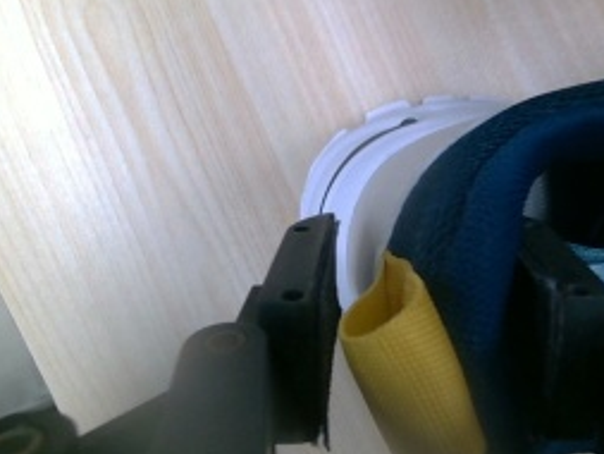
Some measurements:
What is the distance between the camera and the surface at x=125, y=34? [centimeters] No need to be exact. It's 18cm away.
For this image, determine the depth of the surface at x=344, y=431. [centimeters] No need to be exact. About 18cm.
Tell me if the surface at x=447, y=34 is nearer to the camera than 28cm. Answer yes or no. Yes.
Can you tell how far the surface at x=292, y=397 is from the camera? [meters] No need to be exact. Depth: 0.08m.
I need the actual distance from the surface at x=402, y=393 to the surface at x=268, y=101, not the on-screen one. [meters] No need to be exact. Around 0.12m.
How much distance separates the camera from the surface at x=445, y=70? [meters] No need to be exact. 0.16m, roughly.
